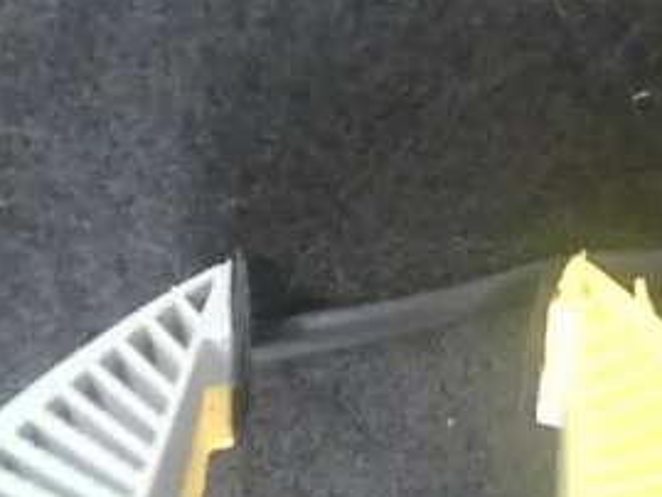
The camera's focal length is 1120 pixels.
Input: Of the point at [412, 215] and the point at [1, 449], which is a longer way from the camera? Use a full sentence.
Output: From the camera's viewpoint, the farther of the point at [412, 215] and the point at [1, 449] is the point at [412, 215].
Input: I'm wondering how far the point at [412, 215] is from the point at [215, 407]. Roughly is fine. Use a full sentence.
Output: distance from the point at [215, 407] to the point at [412, 215] is roughly 3cm
Input: Guess how far the point at [591, 11] is from the lens. Roughly is fine. Use a full sentence.
Output: In camera coordinates, the point at [591, 11] has a depth of 11cm.
Input: Q: distance between the point at [476, 412] and the point at [527, 111]? Roughly is fine. Use a full sentence.
Output: The estimated distance from the point at [527, 111] to the point at [476, 412] is 4cm.
Input: How far is the point at [591, 11] to the point at [1, 449]? Roughly is fine. Use a full sentence.
Output: The segment joining the point at [591, 11] and the point at [1, 449] has a length of 7cm.
